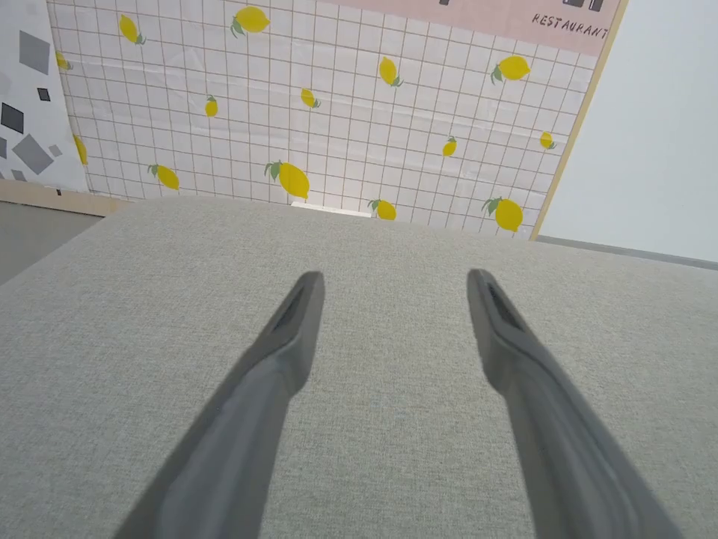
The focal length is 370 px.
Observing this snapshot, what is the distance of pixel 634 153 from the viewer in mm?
1034

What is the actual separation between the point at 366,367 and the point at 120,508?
0.155 m

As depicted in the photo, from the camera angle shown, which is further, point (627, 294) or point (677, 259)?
point (677, 259)

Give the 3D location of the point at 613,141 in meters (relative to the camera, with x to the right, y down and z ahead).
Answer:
(0.758, -0.383, 1.021)

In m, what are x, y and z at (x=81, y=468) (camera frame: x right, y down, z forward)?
(-0.146, 0.105, 0.199)

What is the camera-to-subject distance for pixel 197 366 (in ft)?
0.846

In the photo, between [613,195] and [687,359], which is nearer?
[687,359]

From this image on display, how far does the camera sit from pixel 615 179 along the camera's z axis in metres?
1.081

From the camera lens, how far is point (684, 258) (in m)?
1.193

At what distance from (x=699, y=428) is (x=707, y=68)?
1174mm

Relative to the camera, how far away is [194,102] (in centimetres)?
90.4

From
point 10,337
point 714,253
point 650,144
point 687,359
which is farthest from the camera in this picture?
point 714,253

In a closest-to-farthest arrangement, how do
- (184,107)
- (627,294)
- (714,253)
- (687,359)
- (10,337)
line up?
(10,337), (687,359), (627,294), (184,107), (714,253)

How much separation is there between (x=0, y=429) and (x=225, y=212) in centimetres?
30.1

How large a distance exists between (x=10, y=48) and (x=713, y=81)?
71.90 inches

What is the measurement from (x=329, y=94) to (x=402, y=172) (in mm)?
260

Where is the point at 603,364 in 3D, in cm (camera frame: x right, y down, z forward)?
(19.8, 7.7, 28.4)

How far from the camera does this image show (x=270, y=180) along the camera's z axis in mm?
997

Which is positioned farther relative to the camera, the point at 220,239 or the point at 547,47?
the point at 547,47

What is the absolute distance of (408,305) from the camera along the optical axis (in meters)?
0.324

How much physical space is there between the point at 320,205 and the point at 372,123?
0.865 feet

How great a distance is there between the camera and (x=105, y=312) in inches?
11.63

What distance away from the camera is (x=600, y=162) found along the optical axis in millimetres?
1060
